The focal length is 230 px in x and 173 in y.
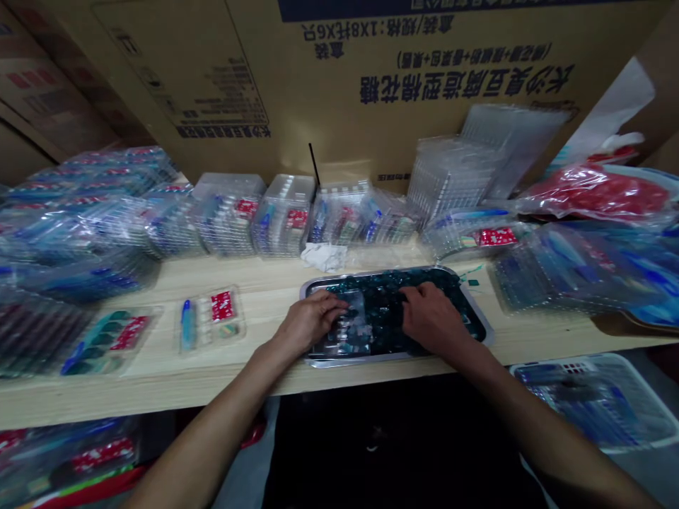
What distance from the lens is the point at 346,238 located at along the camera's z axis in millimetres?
501

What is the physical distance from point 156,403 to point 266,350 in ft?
0.699

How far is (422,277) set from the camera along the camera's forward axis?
16.94 inches

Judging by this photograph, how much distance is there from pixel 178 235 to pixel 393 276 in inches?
18.56

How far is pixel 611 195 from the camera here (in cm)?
42.6

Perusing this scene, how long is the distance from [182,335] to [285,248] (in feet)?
0.897

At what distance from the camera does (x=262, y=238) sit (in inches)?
18.36

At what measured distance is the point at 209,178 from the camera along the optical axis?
607mm

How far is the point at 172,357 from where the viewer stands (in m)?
0.389

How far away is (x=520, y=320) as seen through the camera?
361 millimetres

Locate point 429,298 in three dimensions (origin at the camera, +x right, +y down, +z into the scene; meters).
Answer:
(0.128, 0.082, 0.312)

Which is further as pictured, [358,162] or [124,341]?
[358,162]

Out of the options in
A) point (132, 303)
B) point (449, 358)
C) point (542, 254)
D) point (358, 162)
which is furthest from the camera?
point (358, 162)

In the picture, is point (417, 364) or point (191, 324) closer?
point (417, 364)

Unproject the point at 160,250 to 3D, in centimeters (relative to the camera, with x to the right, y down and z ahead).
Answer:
(-41.9, -1.1, 55.4)

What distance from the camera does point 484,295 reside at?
40.6 centimetres

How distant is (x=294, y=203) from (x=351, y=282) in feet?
0.947

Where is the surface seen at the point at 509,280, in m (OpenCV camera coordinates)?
(0.300, 0.061, 0.379)

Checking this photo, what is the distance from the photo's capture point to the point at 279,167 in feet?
2.118

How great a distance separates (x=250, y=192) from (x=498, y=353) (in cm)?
64.8

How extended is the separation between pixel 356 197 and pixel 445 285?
1.166 ft

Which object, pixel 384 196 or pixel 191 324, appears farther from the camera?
pixel 384 196

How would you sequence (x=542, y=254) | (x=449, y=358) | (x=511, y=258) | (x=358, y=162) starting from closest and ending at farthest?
(x=449, y=358), (x=542, y=254), (x=511, y=258), (x=358, y=162)
